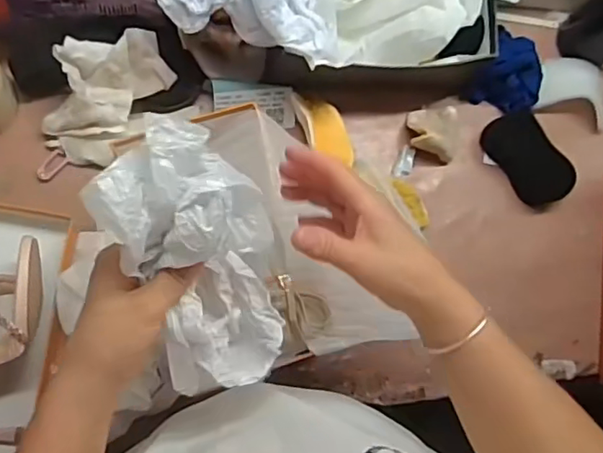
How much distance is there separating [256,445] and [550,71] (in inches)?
25.57

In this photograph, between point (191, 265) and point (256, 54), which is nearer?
point (191, 265)

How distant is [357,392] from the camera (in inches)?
27.26

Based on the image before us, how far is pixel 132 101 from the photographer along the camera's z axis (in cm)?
67.2

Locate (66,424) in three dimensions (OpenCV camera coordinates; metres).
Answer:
(-0.153, 0.129, 0.352)

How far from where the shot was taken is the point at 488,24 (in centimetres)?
72.6

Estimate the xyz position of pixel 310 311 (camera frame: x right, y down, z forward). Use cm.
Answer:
(0.8, 9.2, 61.6)

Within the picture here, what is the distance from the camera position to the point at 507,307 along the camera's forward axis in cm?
76.8

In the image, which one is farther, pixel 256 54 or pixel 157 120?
pixel 256 54

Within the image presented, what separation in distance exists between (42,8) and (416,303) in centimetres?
51.7

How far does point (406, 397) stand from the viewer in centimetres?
70.1

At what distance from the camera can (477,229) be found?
2.534 ft

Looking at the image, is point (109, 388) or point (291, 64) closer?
point (109, 388)

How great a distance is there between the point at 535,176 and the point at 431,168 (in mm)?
138

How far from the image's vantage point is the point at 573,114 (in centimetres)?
79.0

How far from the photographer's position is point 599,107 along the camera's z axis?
2.649 ft

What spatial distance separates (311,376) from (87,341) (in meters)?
0.370

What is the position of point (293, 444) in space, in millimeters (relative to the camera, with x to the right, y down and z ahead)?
(-6, 156, 400)

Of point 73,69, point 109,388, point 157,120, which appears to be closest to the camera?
point 157,120

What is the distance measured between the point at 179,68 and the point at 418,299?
0.435 meters

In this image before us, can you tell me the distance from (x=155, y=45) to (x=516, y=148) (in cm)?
47.4

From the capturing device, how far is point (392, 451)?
351 mm

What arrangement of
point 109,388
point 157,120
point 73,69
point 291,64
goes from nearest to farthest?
point 157,120, point 109,388, point 73,69, point 291,64
